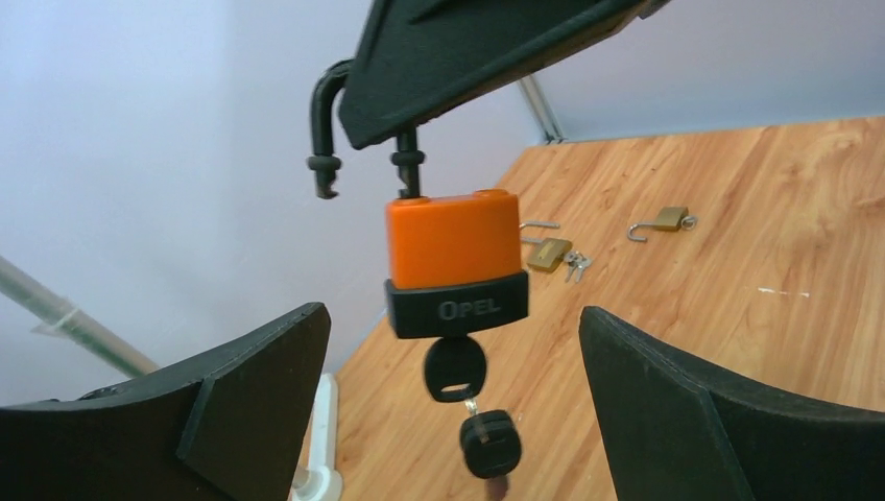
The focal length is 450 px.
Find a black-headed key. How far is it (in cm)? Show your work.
Location: (456, 367)
Endpoints: (424, 369), (486, 369)
Size in pixels = 486 - 424 = 62 px
Actual size ≈ 2.1 cm
Depth = focal length × actual size / size in pixels = 450 × 2.1 / 62 = 15.2 cm
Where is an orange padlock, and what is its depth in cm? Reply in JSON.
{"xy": [454, 245], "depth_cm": 13.4}
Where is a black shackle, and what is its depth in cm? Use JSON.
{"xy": [317, 125], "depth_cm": 13.2}
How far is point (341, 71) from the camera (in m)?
0.13
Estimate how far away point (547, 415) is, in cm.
48.4
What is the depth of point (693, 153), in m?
0.67
